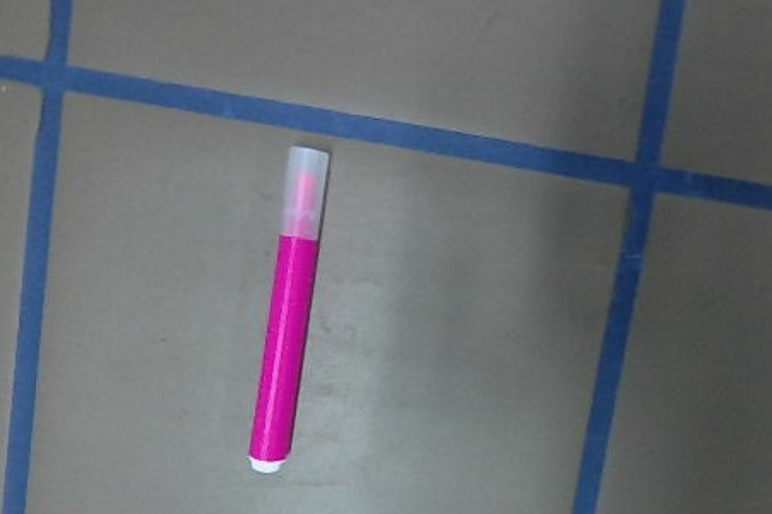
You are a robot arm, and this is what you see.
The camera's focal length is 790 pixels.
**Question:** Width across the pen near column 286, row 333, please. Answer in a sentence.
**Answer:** Width-wise, the pen near column 286, row 333 comes in at 1.7cm.

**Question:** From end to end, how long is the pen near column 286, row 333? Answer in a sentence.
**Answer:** In real life, the pen near column 286, row 333 is about 13.5cm long.

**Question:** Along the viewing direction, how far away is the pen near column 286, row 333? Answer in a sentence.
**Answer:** From the lens, the pen near column 286, row 333 is about 32.7cm away.

